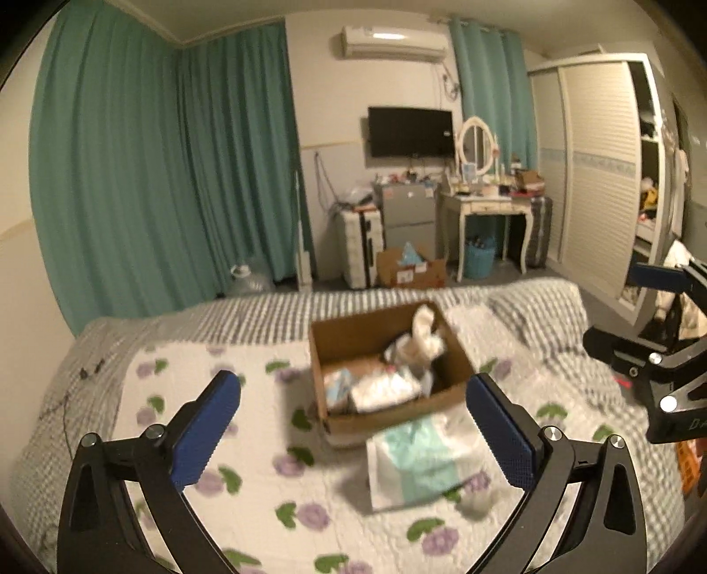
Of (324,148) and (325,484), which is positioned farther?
(324,148)

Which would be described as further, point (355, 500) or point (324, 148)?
point (324, 148)

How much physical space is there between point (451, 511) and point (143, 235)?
1.707 meters

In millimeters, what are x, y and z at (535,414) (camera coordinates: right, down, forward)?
(270, 172, 303)

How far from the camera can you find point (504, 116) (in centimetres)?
177.3

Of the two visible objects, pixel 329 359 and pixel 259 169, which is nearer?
pixel 329 359

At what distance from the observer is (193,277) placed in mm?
1760

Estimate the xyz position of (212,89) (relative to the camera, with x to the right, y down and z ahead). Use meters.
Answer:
(-1.128, -1.696, 1.527)

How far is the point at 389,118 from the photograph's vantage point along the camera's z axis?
177.9cm

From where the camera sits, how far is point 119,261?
961 mm

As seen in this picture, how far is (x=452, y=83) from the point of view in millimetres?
1712

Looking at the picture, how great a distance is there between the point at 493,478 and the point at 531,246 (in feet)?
7.805

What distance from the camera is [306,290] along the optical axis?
2.201m

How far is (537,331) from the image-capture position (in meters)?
0.419

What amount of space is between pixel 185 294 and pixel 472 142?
256.2 centimetres

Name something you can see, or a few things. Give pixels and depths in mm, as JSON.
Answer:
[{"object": "floral quilt", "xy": [254, 434], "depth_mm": 349}, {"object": "grey-and-white striped cover", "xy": [539, 304], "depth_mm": 455}, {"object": "white packet", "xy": [385, 391], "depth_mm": 311}, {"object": "small grey-white fluffy ball", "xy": [477, 504], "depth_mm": 251}, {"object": "open cardboard box", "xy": [354, 331], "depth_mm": 460}, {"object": "bed", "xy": [248, 318], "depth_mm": 613}]

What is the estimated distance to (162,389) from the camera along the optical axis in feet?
1.182

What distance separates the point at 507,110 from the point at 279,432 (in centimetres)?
279.5
